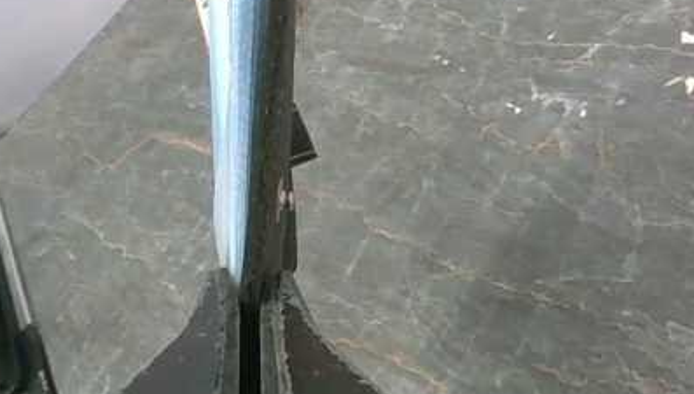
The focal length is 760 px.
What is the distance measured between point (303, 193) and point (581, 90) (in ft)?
0.49

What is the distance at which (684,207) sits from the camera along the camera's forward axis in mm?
293

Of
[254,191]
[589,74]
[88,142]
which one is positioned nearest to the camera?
[254,191]

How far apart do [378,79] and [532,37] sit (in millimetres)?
88

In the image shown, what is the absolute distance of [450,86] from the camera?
394mm

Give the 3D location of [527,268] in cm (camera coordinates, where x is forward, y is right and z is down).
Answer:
(31.3, 7.1, 2.9)

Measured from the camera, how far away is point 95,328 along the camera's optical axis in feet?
1.48

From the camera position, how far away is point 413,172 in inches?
14.81

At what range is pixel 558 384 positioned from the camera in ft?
0.92

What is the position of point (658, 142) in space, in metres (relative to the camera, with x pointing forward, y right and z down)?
(0.313, 0.122, -0.021)

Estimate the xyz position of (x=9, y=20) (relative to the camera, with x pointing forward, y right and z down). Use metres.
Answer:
(0.716, -0.335, -0.176)

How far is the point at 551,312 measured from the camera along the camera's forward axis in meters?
0.30

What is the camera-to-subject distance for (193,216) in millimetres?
456

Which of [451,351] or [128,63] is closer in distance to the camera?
[451,351]

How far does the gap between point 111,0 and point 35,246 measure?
1.058 ft

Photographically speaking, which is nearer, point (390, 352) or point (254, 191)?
point (254, 191)

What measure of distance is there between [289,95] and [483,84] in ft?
0.90

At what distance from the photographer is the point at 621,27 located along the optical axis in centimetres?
35.4

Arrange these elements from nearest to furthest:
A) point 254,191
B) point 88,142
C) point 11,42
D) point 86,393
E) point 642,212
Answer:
point 254,191 → point 642,212 → point 86,393 → point 88,142 → point 11,42

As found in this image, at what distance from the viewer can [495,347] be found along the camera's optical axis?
30.2 centimetres

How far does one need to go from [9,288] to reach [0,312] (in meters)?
0.03

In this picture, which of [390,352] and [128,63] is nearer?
[390,352]

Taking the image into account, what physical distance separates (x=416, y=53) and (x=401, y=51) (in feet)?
0.04
